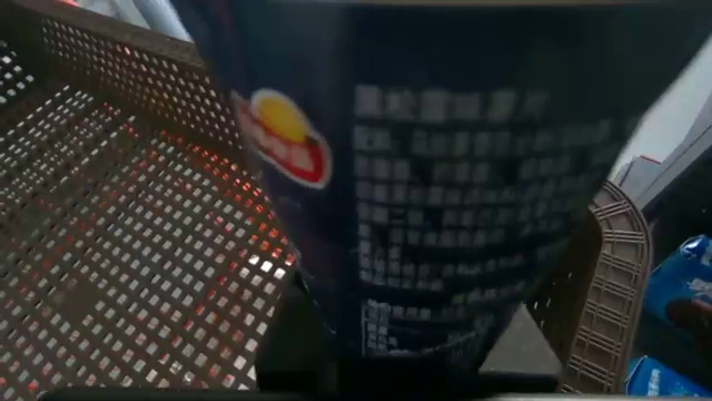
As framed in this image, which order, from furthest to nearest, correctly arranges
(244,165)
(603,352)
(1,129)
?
(1,129), (244,165), (603,352)

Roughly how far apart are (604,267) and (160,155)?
31.9cm

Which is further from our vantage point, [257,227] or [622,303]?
[257,227]

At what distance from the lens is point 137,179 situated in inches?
11.78

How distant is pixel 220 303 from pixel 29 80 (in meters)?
0.329

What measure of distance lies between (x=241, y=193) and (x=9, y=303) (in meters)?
0.184

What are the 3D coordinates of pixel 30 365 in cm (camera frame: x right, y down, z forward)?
(-21.3, 10.5, 23.5)

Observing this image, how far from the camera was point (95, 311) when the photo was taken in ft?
0.813

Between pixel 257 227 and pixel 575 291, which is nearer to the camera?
pixel 575 291

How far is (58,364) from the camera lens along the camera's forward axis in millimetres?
233

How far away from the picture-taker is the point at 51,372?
0.757ft

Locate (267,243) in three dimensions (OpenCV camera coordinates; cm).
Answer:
(-6.3, 2.7, 25.4)

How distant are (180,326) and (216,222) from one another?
7.5cm

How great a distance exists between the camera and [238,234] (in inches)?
10.26

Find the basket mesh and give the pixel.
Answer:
[111,233]

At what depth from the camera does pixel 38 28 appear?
1.013ft

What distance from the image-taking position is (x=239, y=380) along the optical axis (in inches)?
8.38

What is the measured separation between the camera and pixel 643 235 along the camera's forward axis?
15.3cm
